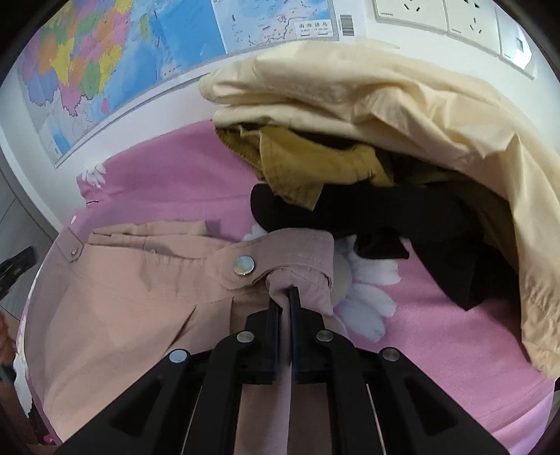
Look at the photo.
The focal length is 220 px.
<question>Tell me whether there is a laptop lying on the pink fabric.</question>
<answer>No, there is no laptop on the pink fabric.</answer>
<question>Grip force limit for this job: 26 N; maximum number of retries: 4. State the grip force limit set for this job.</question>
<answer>The grip force limit is 26 N.</answer>
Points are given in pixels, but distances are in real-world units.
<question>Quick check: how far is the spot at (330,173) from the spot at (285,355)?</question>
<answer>About 3.6 inches</answer>
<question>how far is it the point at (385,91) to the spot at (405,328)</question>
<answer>About 5.8 inches</answer>
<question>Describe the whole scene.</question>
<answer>Several pieces of clothing or cloth in dusty pink, cream, olive-brown and black lie in a heap on a pink floral fabric. A colourful map and white electrical sockets are on the pale wall behind them. Dark gripper fingers reach in from the bottom edge.</answer>
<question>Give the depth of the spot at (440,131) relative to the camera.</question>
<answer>About 2.9 inches</answer>
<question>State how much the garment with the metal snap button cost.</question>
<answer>The photo can't show its price.</answer>
